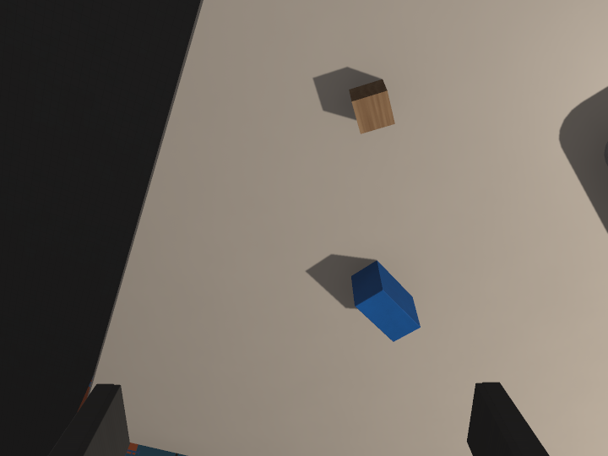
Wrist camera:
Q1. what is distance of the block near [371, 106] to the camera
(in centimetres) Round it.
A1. 37 cm.

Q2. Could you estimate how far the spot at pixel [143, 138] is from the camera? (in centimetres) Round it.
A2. 139 cm.

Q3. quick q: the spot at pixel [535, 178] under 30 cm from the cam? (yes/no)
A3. No.

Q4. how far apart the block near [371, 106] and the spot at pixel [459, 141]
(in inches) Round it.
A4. 4 in.

